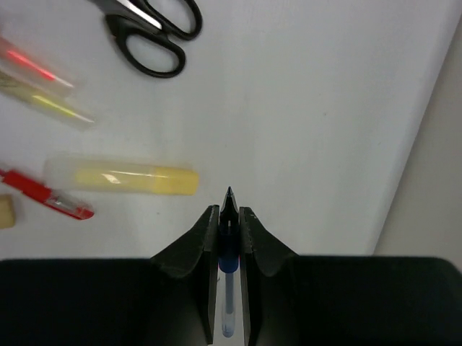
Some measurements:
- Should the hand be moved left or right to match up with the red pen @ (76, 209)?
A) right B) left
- B)
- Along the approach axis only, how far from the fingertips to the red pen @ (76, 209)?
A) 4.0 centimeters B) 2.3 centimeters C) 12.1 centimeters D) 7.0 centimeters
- A)
